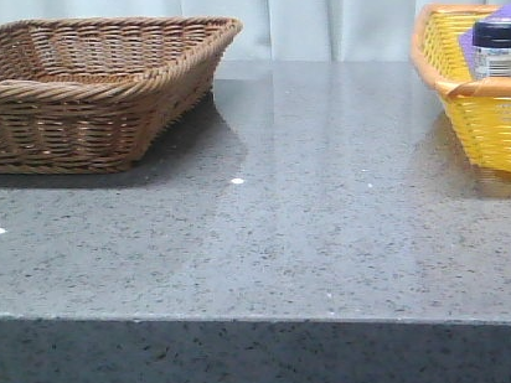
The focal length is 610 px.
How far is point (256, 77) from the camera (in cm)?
84.9
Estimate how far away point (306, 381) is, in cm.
26.3
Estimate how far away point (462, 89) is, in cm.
32.8
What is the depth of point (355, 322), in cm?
25.2
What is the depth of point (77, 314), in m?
0.255
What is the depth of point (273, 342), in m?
0.256
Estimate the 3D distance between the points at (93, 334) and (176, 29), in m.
0.482
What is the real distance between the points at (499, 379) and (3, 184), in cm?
33.5
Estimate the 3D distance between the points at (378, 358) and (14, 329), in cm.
15.3
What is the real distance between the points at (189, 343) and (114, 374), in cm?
3.8
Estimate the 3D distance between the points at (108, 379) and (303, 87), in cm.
64.4
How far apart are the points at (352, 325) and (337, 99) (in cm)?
68.0
